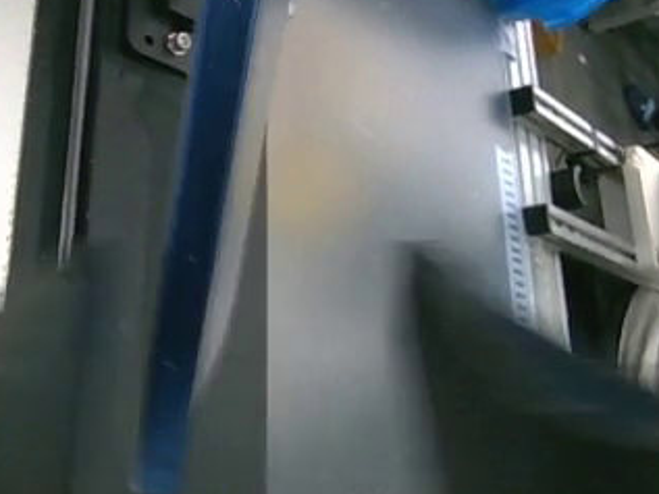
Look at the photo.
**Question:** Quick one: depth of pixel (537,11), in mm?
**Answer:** 845 mm

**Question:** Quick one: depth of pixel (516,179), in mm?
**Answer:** 812 mm

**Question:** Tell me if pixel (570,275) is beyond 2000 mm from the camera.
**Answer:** nope

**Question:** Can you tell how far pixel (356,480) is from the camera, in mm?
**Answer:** 525 mm

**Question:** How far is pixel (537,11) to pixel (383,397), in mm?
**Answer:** 480 mm

